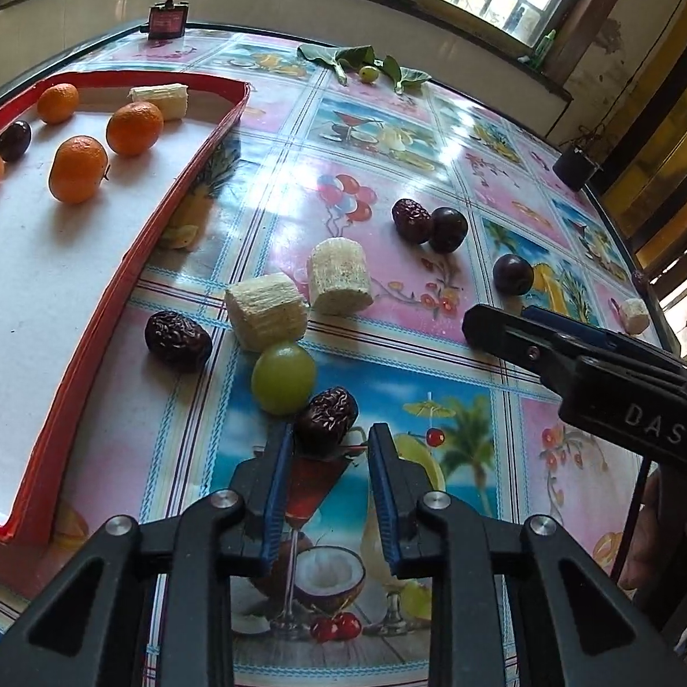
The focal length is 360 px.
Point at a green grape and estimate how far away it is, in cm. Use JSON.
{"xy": [284, 370], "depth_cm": 12.1}
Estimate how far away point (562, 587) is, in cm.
4.3
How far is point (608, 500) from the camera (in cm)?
15.3
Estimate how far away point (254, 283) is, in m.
0.127
